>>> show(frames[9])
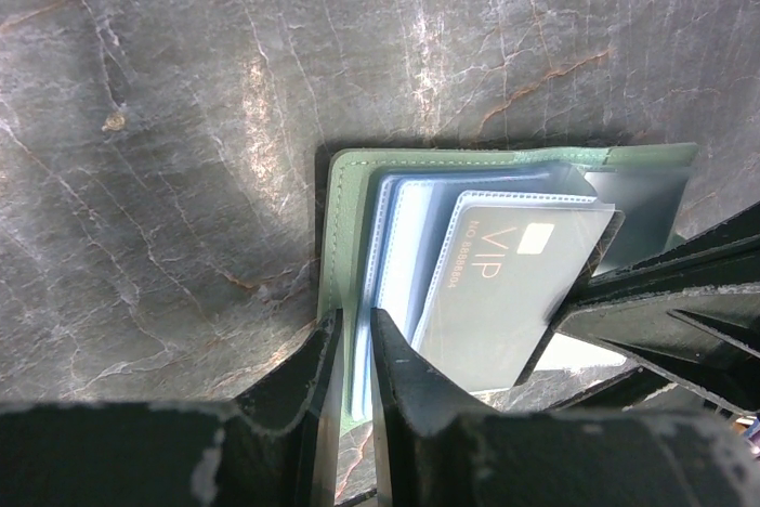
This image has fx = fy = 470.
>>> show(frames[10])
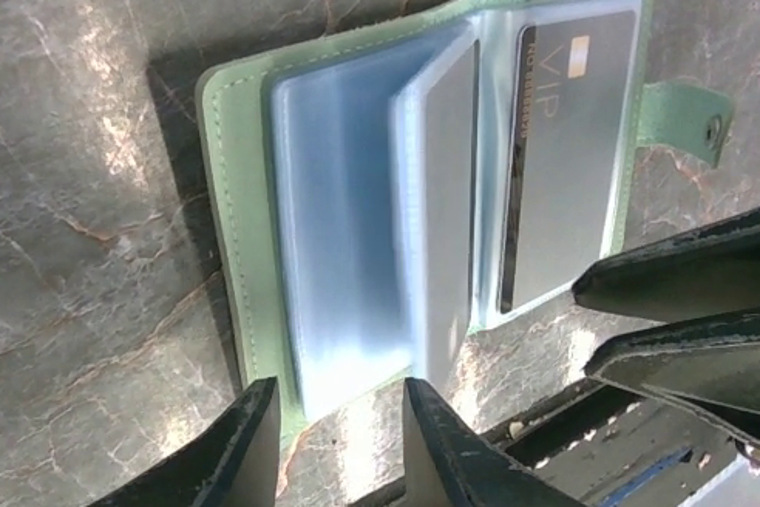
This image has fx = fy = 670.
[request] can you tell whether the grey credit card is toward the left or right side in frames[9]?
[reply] right
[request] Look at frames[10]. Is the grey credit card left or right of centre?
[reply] right
